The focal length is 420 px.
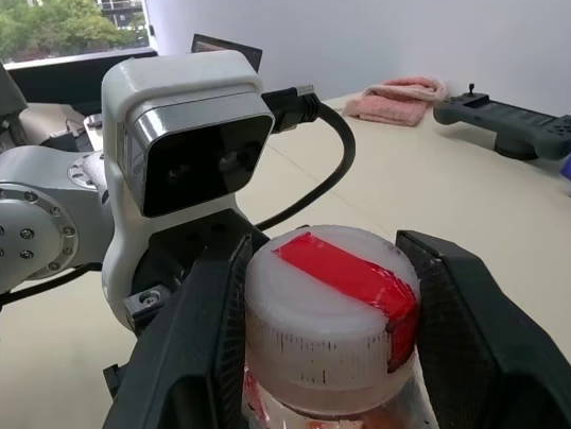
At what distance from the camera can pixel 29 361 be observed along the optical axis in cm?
34.1

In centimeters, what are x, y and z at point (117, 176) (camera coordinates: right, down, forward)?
(-5.4, -1.2, 13.3)

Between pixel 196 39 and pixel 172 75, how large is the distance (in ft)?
3.46

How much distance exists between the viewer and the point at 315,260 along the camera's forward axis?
8.8 cm

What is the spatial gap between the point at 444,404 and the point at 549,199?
0.54 m

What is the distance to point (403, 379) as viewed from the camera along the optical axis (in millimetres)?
84

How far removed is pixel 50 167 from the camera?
0.669 feet

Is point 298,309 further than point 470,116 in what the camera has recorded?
No

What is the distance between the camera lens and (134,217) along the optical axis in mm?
151

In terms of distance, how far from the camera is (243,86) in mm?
124

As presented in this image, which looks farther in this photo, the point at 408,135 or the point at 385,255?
the point at 408,135

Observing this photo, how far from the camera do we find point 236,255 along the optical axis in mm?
84

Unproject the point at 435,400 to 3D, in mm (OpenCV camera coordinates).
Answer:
(28, 34, 77)

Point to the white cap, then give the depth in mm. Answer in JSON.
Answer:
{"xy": [330, 308], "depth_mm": 78}

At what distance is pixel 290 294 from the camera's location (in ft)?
0.27

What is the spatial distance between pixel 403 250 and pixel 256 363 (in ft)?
0.13

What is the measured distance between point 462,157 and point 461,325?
0.61 metres

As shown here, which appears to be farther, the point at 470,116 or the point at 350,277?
the point at 470,116
